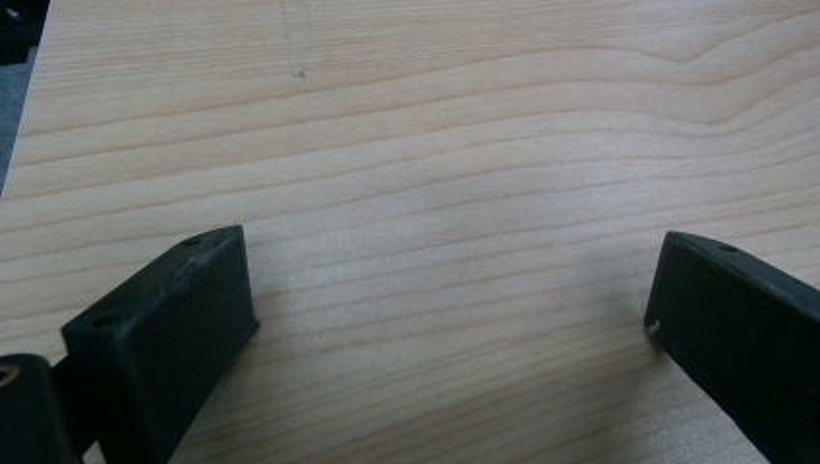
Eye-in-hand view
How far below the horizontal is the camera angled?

66°

